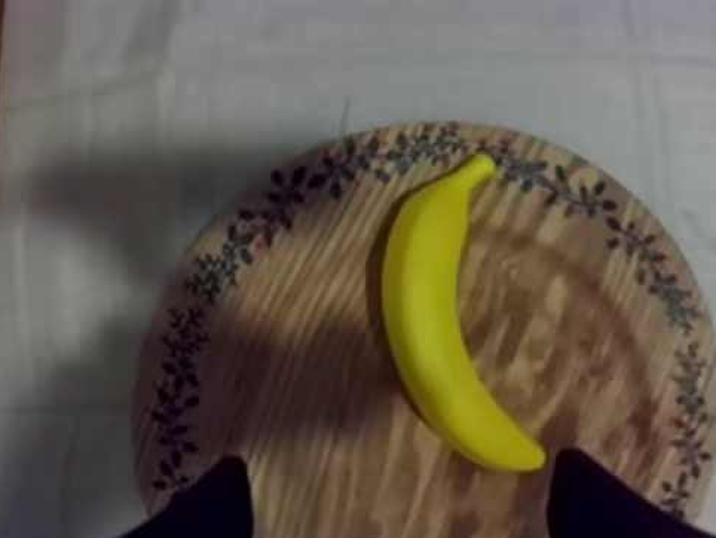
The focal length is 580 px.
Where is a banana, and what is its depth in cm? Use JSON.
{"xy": [443, 320], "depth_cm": 27.7}
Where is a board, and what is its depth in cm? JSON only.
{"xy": [263, 388], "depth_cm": 29.0}
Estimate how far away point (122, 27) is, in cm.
28.4
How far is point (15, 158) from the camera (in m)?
0.277
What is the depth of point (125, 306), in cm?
28.9
